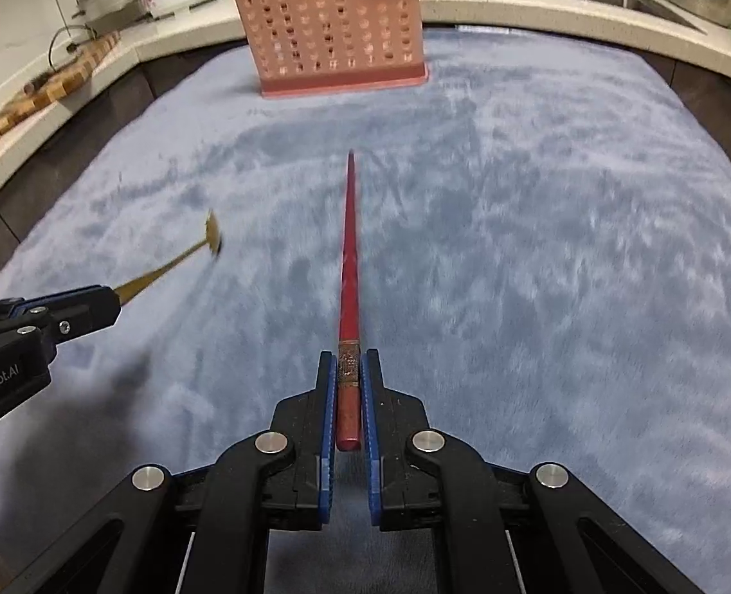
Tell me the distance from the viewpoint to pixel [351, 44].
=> 0.34 m
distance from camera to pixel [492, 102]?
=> 0.31 m
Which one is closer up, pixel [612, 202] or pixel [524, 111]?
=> Pixel [612, 202]
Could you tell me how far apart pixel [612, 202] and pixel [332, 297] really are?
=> 0.19 m
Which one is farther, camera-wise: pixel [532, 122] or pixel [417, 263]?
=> Pixel [532, 122]
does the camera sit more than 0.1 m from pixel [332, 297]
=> Yep
